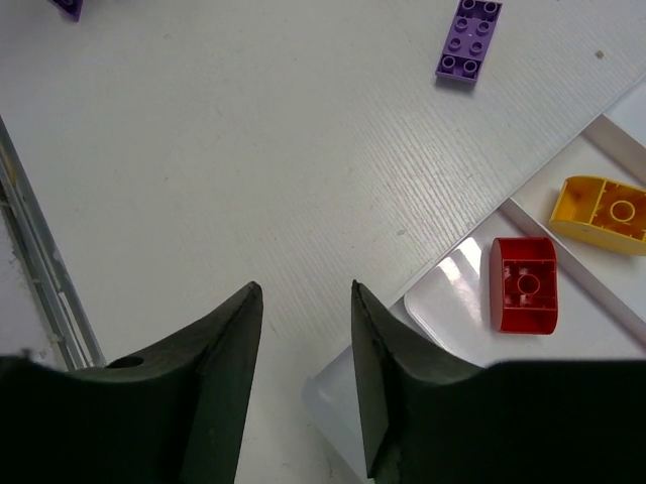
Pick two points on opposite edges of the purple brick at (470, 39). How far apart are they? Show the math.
True size ≈ 3.0 cm
Edge pixels: (449, 33), (487, 45)
Apparent size = √((487 − 449)² + (45 − 33)²) = 40 px
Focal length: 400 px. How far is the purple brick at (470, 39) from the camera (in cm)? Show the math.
Depth = focal length × true size / apparent size = 400 × 3.0 / 40 = 30.0 cm
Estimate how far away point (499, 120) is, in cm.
30.2
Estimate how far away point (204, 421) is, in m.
0.075
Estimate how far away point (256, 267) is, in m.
0.334
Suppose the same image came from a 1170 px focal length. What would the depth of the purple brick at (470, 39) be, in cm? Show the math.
Depth = focal length × true size / apparent size = 1170 × 3.0 / 40 = 87.8 cm
